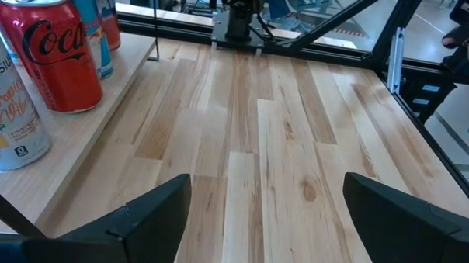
Distance of the red cola can at (42, 25) from the gripper fingertips?
Answer:
26.6 cm
